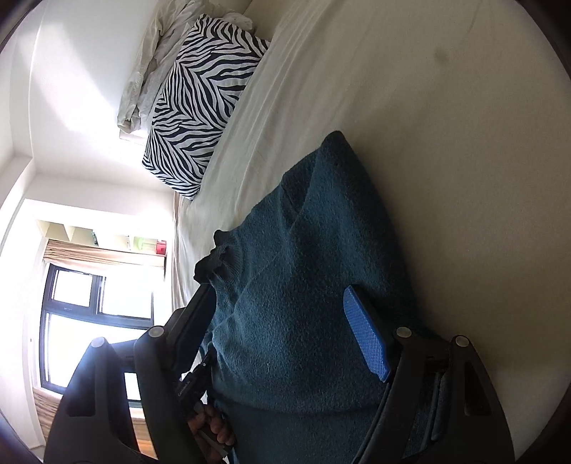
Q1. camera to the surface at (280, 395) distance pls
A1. The surface at (280, 395) sits about 0.144 m away.

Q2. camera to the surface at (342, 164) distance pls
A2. The surface at (342, 164) sits about 0.123 m away.

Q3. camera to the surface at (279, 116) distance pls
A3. The surface at (279, 116) sits about 0.229 m away.

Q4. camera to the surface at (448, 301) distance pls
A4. The surface at (448, 301) sits about 0.075 m away.

